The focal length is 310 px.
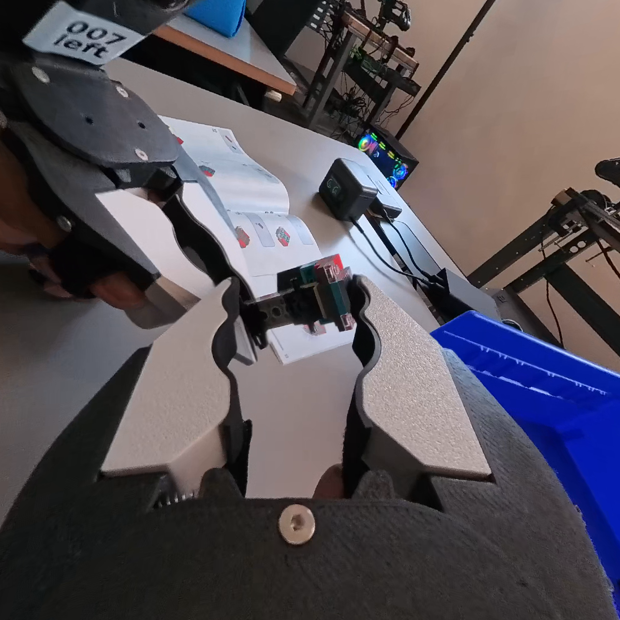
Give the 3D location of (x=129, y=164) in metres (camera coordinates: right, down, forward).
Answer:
(-0.083, -0.066, 0.139)

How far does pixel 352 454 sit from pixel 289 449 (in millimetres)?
46

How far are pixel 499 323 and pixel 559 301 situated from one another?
233.3 centimetres

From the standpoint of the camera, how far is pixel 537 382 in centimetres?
32.0

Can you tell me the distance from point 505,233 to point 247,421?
2.765 m

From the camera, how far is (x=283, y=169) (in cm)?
48.7

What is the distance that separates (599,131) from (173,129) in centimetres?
265.5

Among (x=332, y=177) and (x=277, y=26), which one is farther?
(x=277, y=26)

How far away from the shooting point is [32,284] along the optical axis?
19.6 centimetres

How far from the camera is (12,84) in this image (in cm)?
11.2

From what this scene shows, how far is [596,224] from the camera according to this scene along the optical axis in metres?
1.174

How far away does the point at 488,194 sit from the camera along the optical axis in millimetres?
2502

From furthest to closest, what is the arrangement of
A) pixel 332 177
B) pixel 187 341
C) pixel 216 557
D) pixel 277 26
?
1. pixel 277 26
2. pixel 332 177
3. pixel 187 341
4. pixel 216 557

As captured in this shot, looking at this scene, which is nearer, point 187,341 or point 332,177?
point 187,341

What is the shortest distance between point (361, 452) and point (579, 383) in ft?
1.197

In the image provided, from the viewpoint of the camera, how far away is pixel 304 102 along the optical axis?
327.2 cm

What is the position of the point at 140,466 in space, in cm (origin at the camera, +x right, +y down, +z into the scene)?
(-3.4, 3.1, 6.0)

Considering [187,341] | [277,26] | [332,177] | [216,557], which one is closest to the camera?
[216,557]

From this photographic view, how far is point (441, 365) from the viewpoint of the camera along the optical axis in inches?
3.56

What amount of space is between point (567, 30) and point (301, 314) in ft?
10.180

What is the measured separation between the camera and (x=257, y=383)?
23.6cm

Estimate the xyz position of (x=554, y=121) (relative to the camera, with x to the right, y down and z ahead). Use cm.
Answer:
(162.8, -125.5, 215.8)
